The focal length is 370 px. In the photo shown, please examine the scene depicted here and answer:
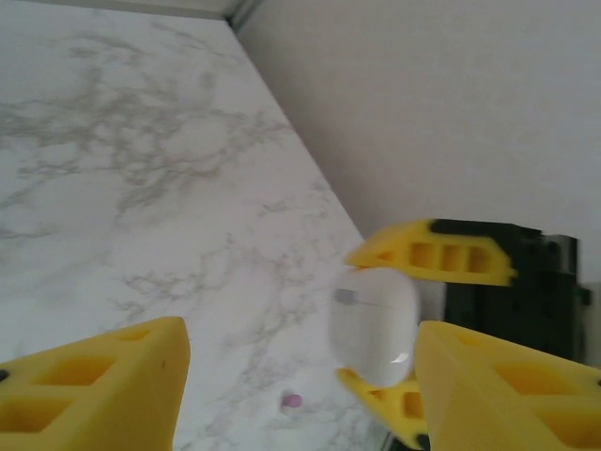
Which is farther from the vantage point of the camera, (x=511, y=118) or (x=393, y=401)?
(x=511, y=118)

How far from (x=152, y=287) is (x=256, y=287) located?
0.134 meters

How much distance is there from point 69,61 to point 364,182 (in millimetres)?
506

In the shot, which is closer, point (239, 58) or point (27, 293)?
point (27, 293)

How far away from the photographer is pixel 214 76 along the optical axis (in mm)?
581

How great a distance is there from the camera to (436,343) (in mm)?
79

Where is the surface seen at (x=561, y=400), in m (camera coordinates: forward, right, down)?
(0.058, 0.042, 0.028)

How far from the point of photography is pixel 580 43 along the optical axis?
0.480 m

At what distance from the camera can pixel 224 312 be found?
0.421 metres

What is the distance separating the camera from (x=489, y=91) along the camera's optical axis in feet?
1.814

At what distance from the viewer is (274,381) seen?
42.8 cm

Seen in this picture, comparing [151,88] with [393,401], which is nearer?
[393,401]

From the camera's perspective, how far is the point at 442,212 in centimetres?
66.0

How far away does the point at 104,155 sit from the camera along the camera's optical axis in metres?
0.398

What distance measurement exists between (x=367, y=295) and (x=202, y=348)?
11.85 inches

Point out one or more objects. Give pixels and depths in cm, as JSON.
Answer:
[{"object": "case", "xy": [375, 324], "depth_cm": 12.8}]

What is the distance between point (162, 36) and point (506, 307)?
571mm

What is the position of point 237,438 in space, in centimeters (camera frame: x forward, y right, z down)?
(37.0, -6.3, 21.7)
